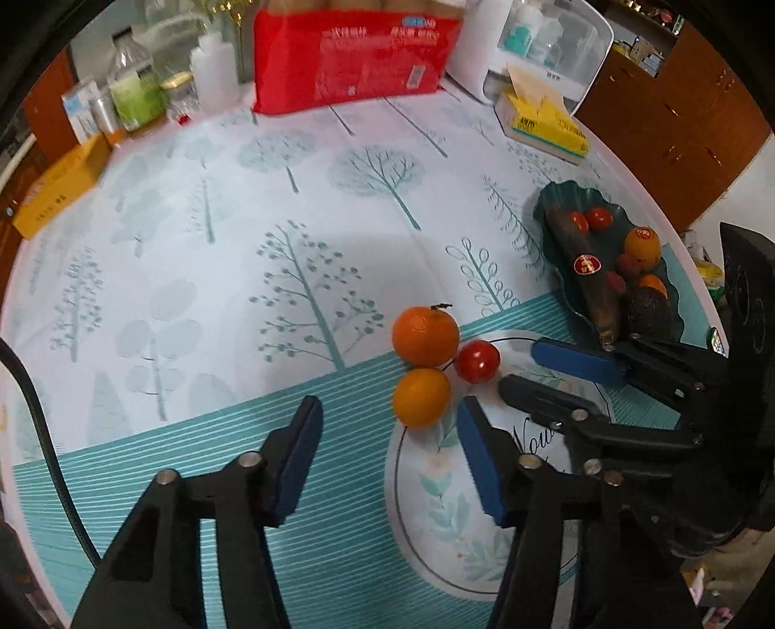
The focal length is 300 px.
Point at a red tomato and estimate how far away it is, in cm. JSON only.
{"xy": [477, 361], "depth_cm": 17.2}
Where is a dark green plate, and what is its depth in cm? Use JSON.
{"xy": [551, 199], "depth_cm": 24.6}
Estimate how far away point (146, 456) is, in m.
0.135
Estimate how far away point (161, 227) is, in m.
0.201
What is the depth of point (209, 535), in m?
0.125
